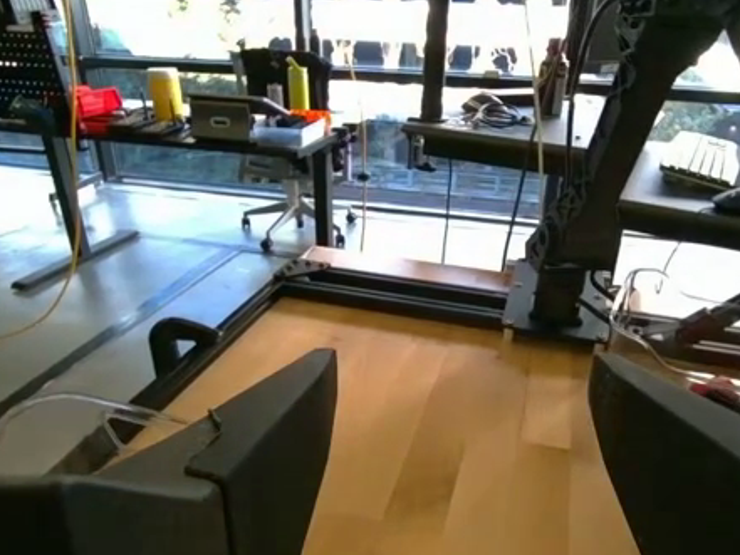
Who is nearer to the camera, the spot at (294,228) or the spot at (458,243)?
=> The spot at (458,243).
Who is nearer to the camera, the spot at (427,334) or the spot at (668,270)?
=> The spot at (427,334).
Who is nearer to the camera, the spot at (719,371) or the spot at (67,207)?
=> The spot at (719,371).
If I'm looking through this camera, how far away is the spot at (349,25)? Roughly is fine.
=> ~10 feet.
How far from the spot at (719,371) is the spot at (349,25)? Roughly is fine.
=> ~10 feet.
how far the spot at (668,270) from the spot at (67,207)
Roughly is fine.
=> ~9 feet.
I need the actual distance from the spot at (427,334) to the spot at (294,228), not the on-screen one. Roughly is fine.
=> ~9 feet.
